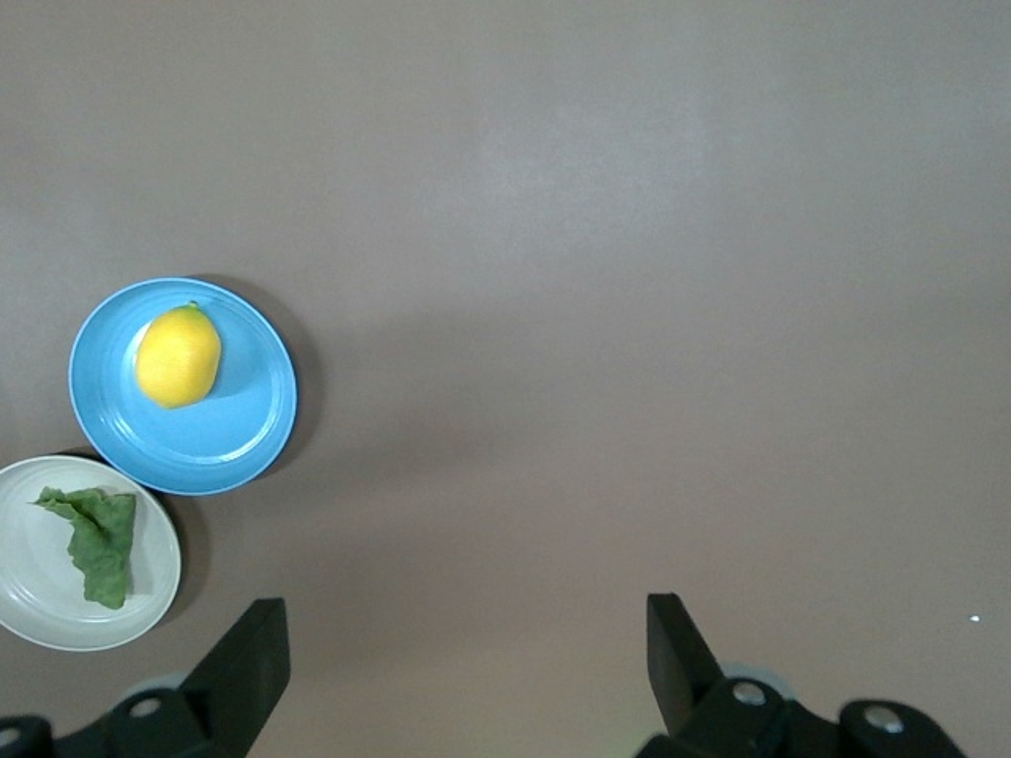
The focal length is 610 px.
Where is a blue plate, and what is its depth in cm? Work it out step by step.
Position in the image: (209, 446)
Opposite edges: (70, 386), (296, 386)
Apparent size = 296 - 70 = 226 px
True size: about 19.7 cm
Distance from the camera = focal length * true size / apparent size = 610 * 19.7 / 226 = 53.2 cm
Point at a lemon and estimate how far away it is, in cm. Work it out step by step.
Position in the image: (180, 343)
Opposite edges: (157, 318), (198, 400)
Apparent size = sqrt((198 - 157)^2 + (400 - 318)^2) = 92 px
True size: about 7.5 cm
Distance from the camera = focal length * true size / apparent size = 610 * 7.5 / 92 = 49.7 cm
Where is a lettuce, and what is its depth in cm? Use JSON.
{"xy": [100, 517], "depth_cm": 57.3}
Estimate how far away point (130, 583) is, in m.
0.595
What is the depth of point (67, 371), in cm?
55.9
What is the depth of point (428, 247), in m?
0.545
